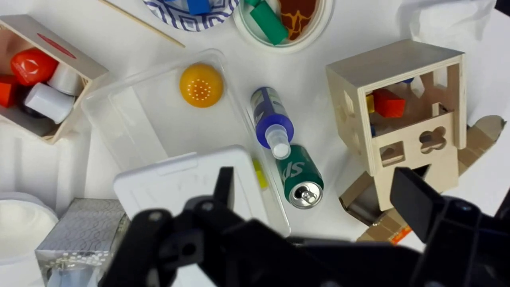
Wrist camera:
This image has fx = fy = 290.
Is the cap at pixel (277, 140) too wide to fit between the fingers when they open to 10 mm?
Yep

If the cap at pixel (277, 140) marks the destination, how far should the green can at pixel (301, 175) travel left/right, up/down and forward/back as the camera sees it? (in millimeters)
Left 45 mm, then up 53 mm, then back 110 mm

